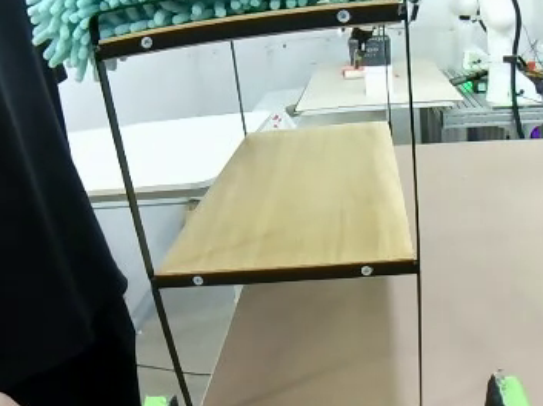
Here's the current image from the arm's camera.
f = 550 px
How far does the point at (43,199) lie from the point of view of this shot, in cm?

66.3 centimeters

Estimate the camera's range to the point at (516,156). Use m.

1.031 meters

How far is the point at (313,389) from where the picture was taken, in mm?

505 millimeters

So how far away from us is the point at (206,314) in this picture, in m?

2.158 meters

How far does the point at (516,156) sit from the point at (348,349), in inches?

26.6 inches

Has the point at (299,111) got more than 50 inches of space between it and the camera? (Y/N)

Y

